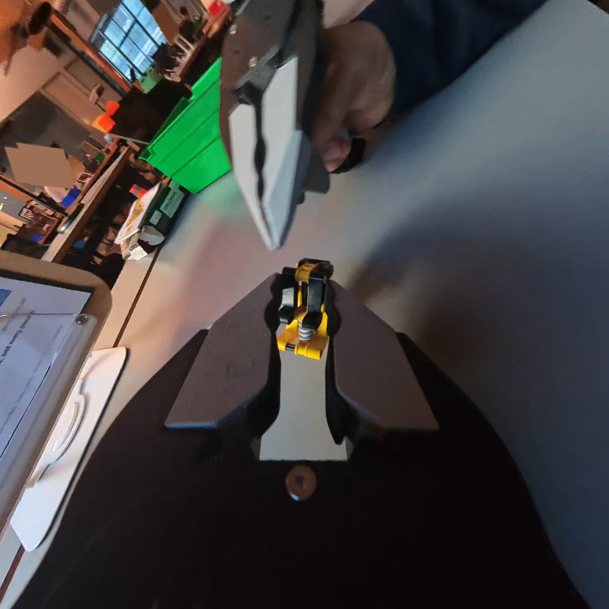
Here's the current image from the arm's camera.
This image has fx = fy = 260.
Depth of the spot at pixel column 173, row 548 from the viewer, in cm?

4.2 centimeters.

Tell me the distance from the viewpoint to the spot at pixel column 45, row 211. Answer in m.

4.258 meters.

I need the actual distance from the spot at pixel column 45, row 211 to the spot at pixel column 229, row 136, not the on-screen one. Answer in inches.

239.0 inches.

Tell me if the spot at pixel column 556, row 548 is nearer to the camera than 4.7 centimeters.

No.

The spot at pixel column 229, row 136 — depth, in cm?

17.8 centimeters.

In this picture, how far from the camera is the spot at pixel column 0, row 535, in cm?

21.0 centimeters.

